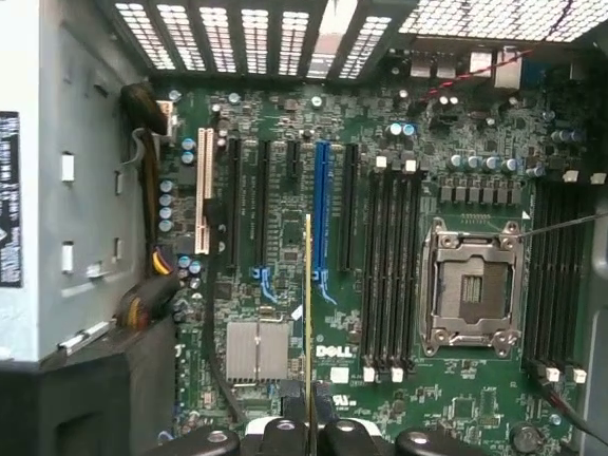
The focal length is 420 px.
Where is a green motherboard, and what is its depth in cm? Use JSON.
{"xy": [420, 187], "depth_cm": 29.9}
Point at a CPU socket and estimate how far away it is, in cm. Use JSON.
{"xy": [472, 271], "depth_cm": 30.6}
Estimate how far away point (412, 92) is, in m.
0.298
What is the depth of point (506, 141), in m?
0.303
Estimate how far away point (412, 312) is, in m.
0.305
